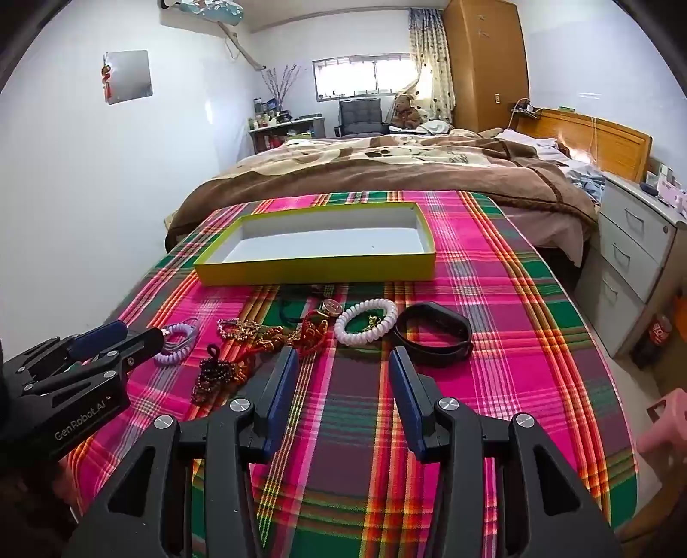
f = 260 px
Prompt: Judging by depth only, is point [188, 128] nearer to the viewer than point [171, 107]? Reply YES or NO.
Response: NO

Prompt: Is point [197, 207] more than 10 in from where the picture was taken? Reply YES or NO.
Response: YES

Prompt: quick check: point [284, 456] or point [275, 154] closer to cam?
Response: point [284, 456]

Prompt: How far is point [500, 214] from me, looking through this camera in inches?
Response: 15.1 in

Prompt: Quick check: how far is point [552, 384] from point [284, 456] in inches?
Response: 8.0 in

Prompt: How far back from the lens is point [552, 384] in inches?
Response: 5.7 in

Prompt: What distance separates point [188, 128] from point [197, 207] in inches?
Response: 51.4 in

